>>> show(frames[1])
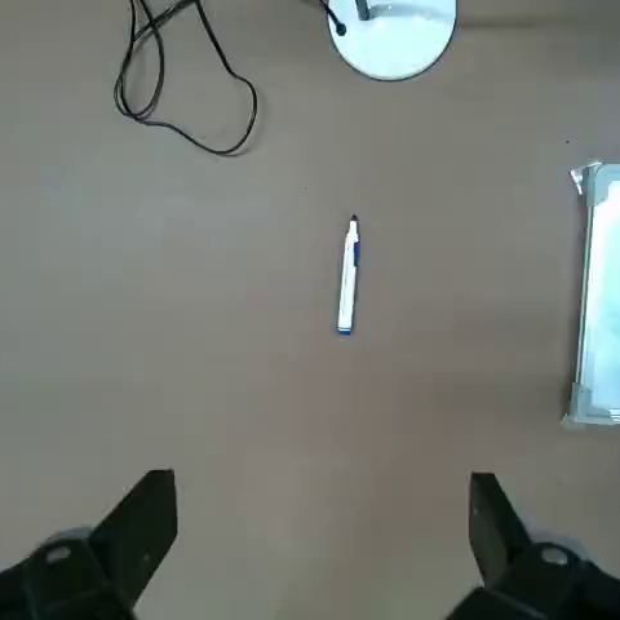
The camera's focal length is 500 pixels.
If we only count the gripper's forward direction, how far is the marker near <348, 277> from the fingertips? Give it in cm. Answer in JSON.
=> {"estimate_cm": 43.3}
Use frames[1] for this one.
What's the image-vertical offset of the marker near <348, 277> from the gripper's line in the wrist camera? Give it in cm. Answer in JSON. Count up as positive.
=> {"up_cm": 4.3}
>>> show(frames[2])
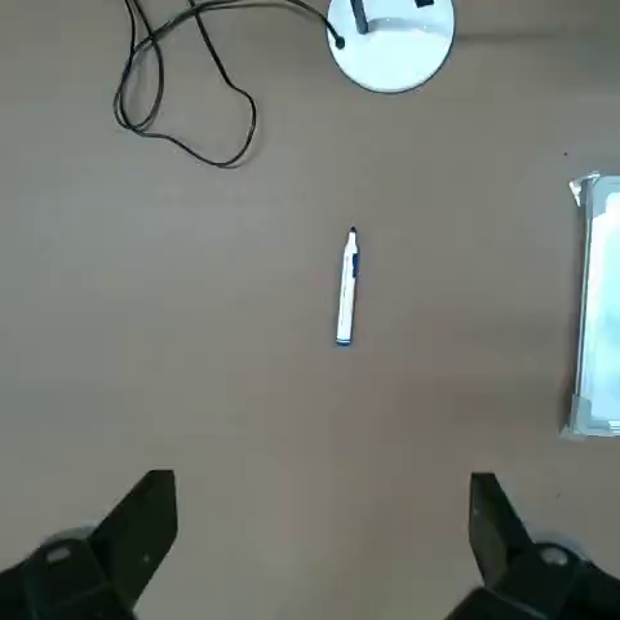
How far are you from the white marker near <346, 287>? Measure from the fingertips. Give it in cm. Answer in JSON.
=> {"estimate_cm": 43.1}
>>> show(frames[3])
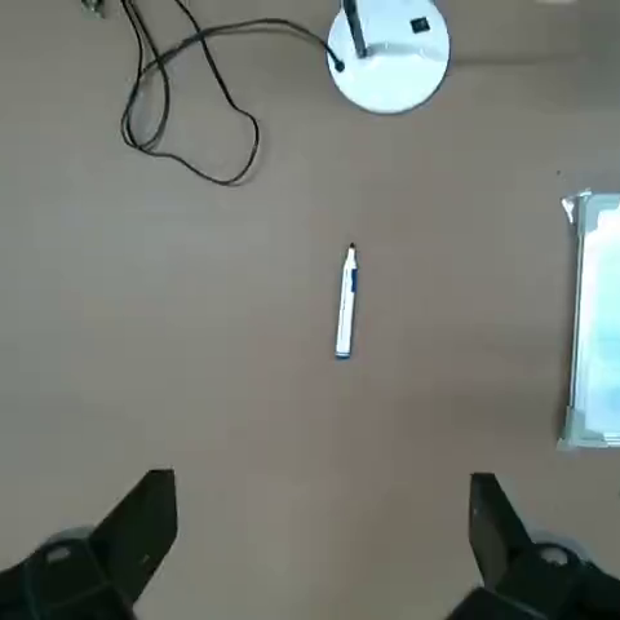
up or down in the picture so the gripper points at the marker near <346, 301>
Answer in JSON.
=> {"estimate": "up"}
